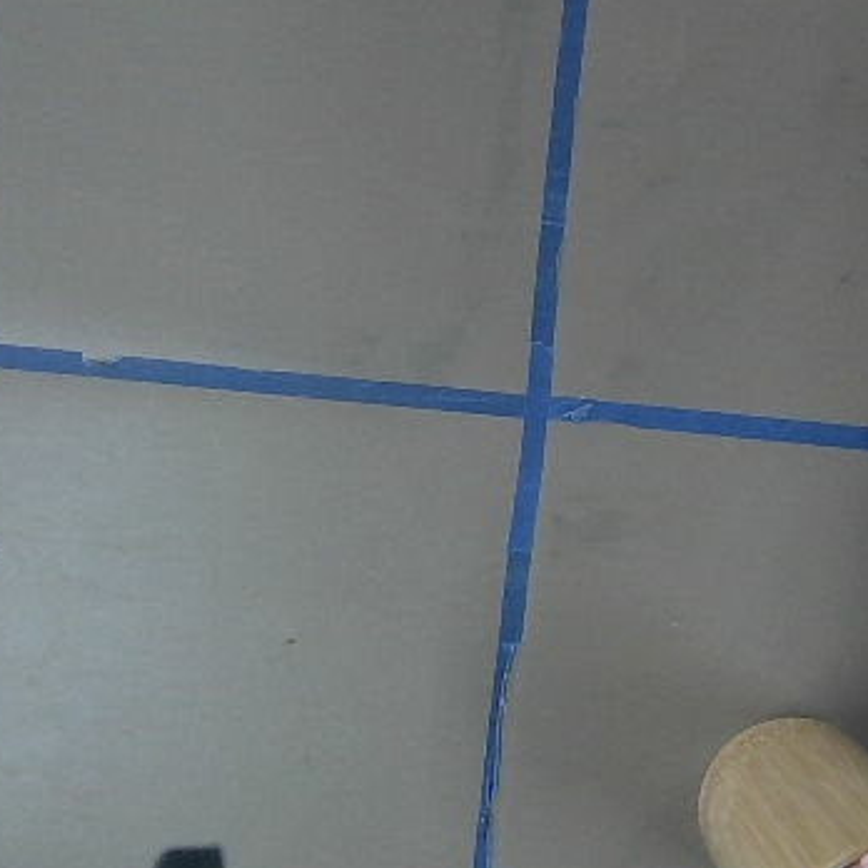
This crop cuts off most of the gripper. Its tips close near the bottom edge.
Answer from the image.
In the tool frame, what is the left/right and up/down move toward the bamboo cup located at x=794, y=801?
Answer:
Right 10 cm; down 10 cm.
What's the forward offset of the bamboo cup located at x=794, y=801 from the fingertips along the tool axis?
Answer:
~25 cm.
